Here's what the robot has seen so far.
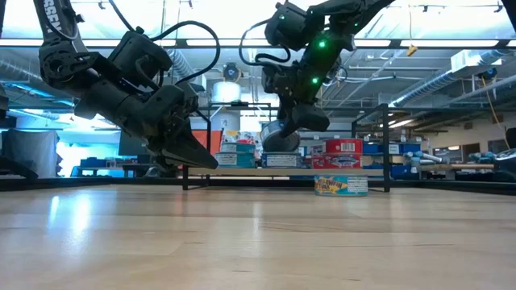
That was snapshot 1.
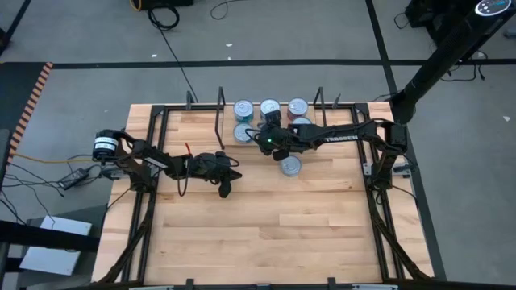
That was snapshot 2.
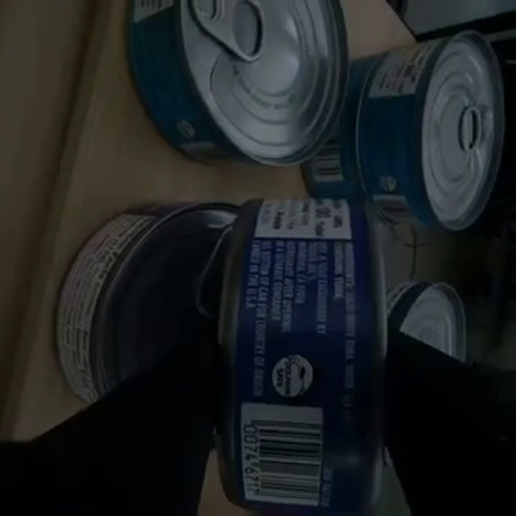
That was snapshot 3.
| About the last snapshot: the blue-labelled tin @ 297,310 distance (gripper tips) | 2.3cm |
